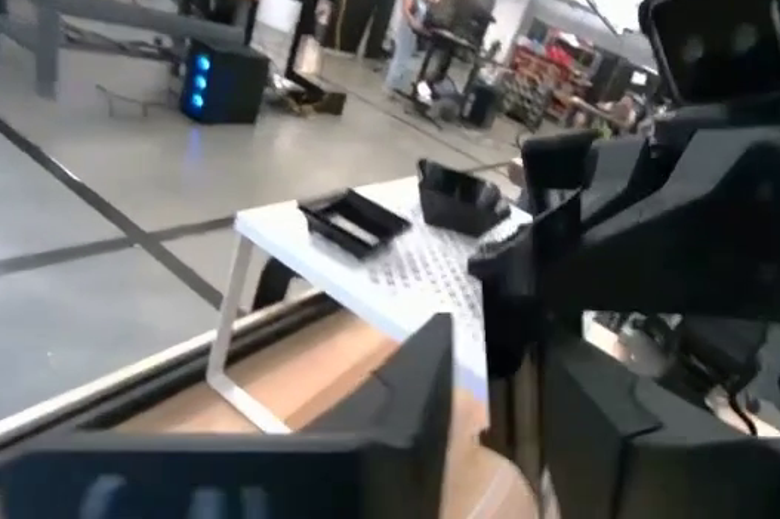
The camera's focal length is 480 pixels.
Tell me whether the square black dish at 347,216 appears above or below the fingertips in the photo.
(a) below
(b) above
(b)
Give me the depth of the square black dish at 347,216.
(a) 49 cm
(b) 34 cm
(b)
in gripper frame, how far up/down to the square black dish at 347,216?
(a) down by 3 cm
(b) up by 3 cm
(a)
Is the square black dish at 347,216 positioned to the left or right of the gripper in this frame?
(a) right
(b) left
(b)
